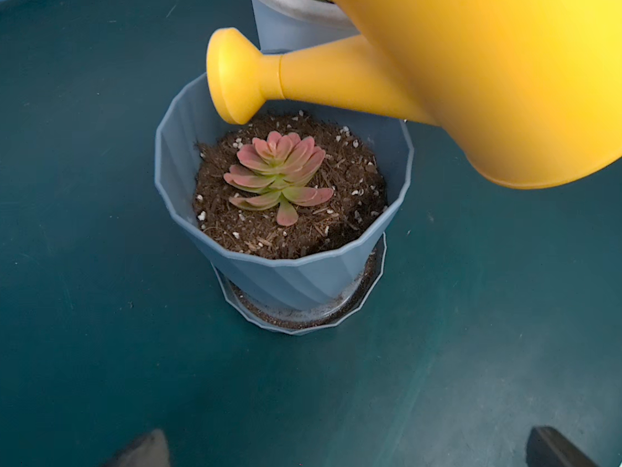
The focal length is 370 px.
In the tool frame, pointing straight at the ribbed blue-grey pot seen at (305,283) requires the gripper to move down.
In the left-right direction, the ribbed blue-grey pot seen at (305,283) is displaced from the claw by 2 cm left.
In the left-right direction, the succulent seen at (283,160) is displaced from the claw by 4 cm left.
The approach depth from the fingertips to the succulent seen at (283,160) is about 15 cm.
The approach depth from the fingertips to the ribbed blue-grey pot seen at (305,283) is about 10 cm.
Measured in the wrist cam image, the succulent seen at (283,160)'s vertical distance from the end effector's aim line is 2 cm up.
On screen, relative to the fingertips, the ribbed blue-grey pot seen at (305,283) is higher.
